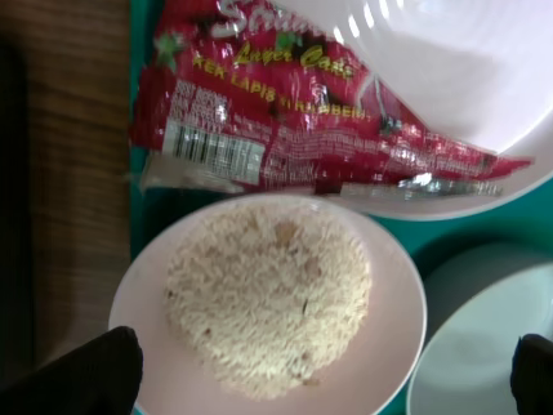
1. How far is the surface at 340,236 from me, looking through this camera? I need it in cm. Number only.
19.1
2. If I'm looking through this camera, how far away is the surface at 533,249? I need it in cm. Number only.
19.8
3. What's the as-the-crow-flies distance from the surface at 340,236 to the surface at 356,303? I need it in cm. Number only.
3.5
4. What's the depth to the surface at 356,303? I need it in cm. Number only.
19.8
